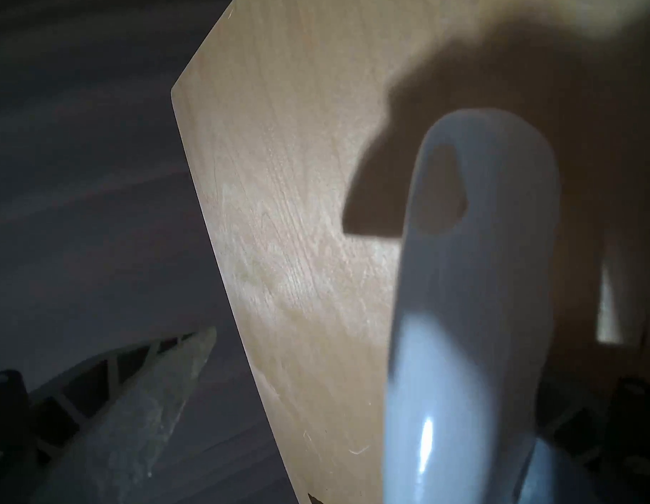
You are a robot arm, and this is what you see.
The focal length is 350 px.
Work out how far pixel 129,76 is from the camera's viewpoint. About 79.2 cm.
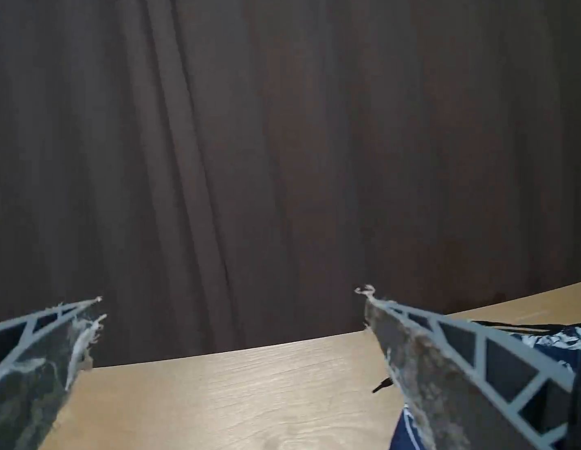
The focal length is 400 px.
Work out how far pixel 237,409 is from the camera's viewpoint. About 37.1 cm.
